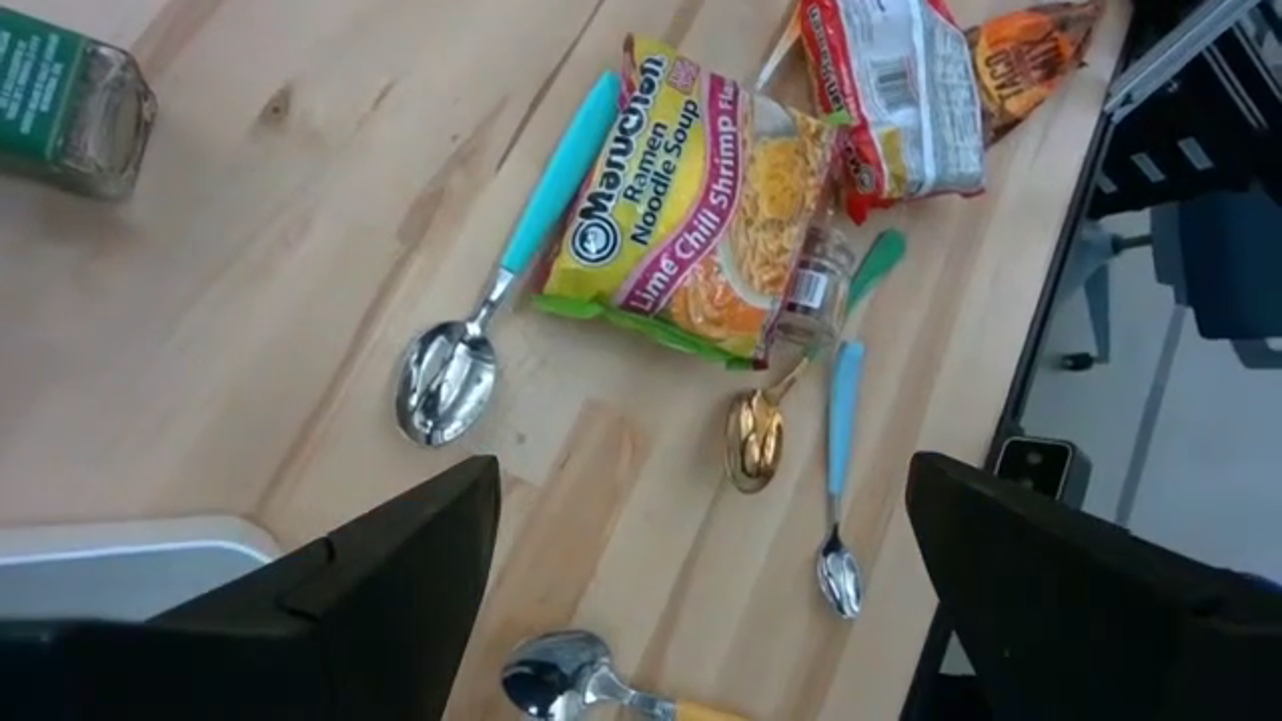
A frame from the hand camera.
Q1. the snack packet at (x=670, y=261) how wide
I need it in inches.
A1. 4.0 inches

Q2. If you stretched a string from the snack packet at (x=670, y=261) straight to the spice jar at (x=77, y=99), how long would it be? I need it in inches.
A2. 8.1 inches

